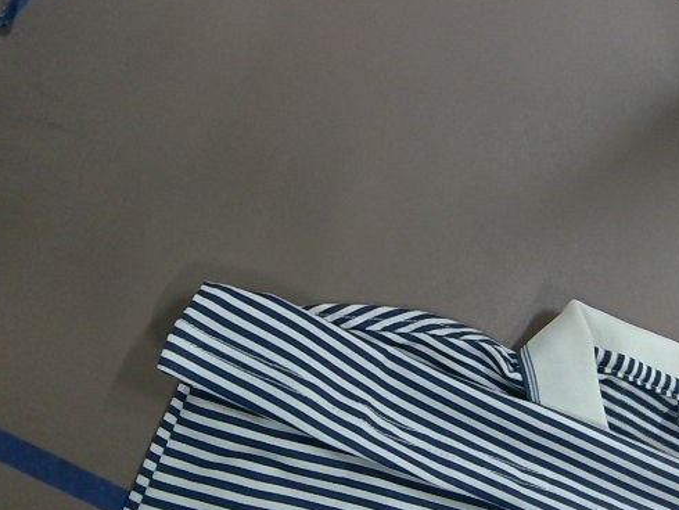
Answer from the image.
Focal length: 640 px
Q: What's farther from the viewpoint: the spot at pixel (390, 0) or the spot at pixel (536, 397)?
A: The spot at pixel (390, 0)
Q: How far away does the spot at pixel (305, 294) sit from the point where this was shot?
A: Approximately 297 mm
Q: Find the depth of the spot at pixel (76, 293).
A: Approximately 270 mm
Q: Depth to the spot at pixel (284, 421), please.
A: Approximately 267 mm
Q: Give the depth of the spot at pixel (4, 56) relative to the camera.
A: Approximately 285 mm
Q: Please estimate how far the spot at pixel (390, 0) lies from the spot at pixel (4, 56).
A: Approximately 192 mm
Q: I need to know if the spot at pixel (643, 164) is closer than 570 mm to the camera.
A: Yes
